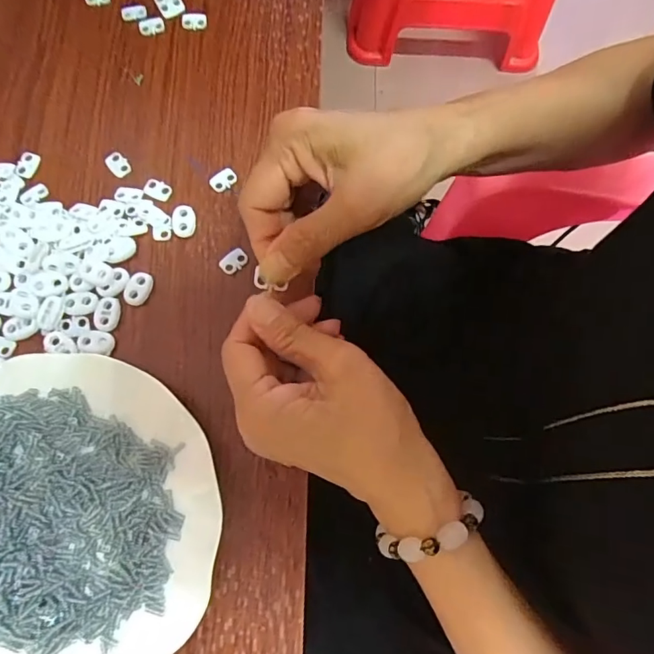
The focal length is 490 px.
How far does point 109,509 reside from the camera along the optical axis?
28.3 cm

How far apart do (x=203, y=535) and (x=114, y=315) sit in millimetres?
149

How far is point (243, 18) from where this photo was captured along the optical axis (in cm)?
38.4

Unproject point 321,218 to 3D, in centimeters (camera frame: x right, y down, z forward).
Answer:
(-0.3, -5.3, 23.6)

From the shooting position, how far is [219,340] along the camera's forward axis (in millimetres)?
325

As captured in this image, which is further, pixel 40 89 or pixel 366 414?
pixel 40 89

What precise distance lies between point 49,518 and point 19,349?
0.355 ft

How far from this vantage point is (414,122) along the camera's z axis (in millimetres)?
238

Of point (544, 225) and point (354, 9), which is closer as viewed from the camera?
point (544, 225)

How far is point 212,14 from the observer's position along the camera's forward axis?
1.245 feet

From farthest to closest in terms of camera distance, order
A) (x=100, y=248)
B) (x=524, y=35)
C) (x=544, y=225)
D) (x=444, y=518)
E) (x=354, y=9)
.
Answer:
1. (x=354, y=9)
2. (x=524, y=35)
3. (x=544, y=225)
4. (x=100, y=248)
5. (x=444, y=518)

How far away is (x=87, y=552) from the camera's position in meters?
0.279

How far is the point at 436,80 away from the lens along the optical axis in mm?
1004

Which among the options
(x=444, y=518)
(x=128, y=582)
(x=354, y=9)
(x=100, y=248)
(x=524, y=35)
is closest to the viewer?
(x=444, y=518)

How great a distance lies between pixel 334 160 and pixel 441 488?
163 millimetres

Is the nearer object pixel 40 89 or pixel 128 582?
pixel 128 582

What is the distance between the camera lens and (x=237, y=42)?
1.241 feet

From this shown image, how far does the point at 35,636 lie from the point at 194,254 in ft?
0.775

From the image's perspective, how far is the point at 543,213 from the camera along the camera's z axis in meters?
0.426

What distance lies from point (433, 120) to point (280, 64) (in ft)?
0.617

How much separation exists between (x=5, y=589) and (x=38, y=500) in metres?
0.046

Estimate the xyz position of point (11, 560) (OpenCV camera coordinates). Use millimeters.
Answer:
(-175, 129, 269)

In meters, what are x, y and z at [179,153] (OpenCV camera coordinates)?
(-0.106, -0.125, 0.351)
